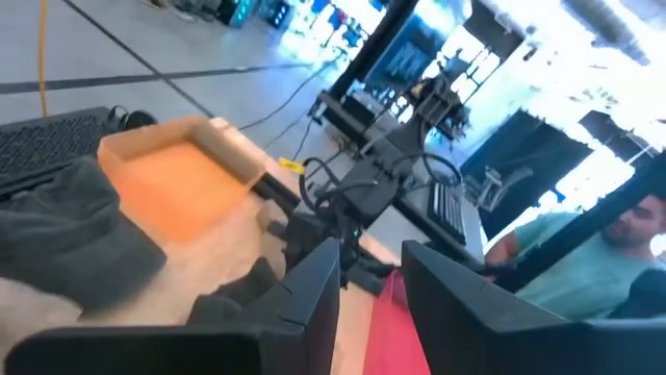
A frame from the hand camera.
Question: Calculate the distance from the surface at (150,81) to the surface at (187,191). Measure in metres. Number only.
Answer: 2.37

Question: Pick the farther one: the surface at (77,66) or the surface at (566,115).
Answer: surface at (566,115)

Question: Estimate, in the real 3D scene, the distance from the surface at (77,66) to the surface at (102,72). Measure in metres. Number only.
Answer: 0.14

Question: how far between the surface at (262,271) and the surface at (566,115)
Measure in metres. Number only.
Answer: 5.35

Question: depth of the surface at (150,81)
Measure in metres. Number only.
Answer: 2.53

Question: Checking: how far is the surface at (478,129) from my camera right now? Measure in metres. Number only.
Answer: 5.08

